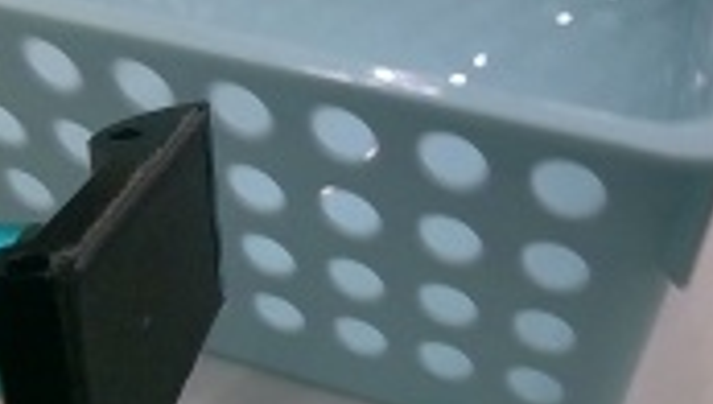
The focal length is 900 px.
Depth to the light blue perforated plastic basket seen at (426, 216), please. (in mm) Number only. 122
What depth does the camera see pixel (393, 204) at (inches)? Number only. 4.9
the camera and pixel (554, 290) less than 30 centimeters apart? Yes
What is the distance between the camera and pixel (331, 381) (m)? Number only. 0.177
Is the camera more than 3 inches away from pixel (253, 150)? Yes
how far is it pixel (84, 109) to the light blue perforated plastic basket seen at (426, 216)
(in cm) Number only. 5.6
